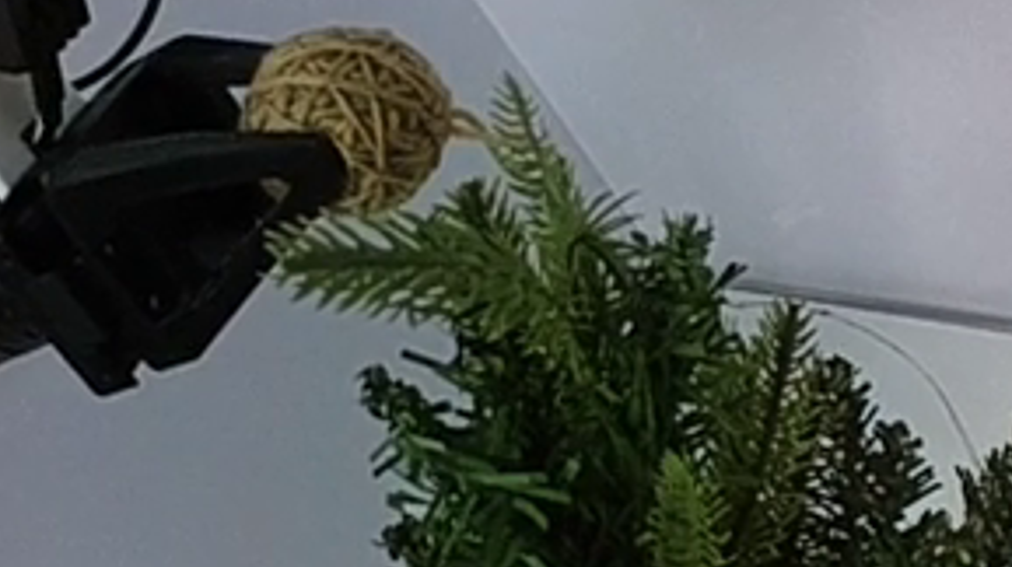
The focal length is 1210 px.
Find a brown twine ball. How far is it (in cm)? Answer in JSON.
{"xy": [355, 85], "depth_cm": 29.9}
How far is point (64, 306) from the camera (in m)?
0.32
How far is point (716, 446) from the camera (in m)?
0.22
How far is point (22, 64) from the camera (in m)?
0.31
